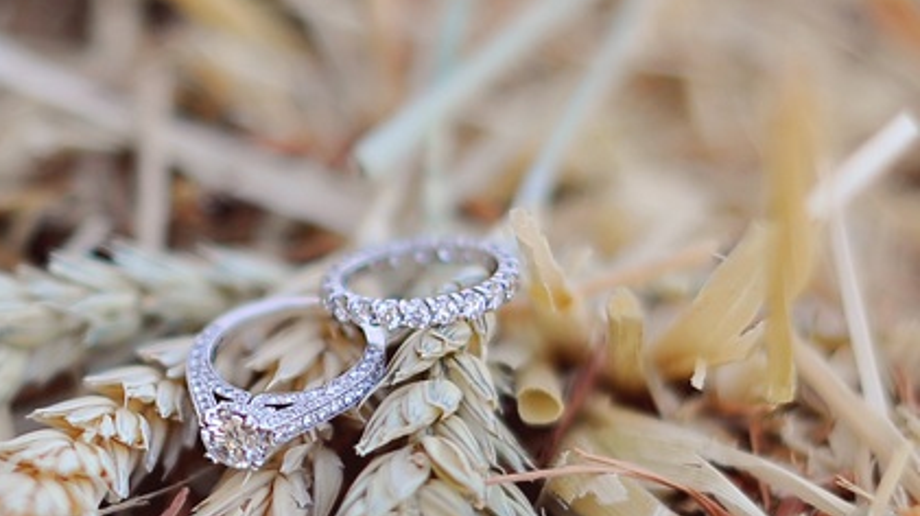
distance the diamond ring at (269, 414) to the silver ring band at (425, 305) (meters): 0.02
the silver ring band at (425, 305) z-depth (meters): 0.19
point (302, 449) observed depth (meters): 0.18
